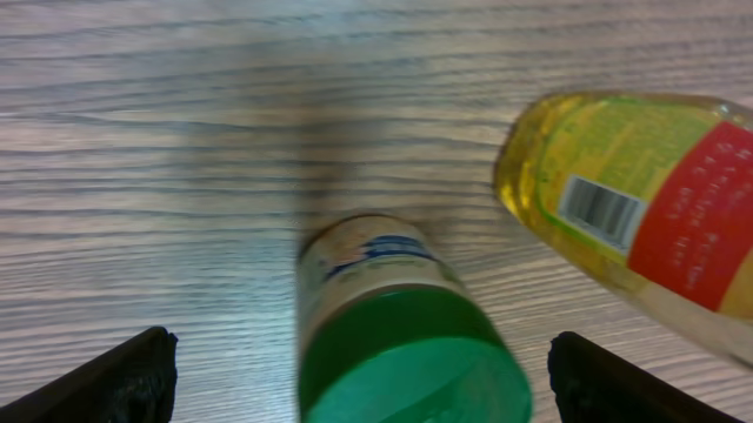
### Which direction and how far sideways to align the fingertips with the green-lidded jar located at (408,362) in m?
right by 0.009 metres

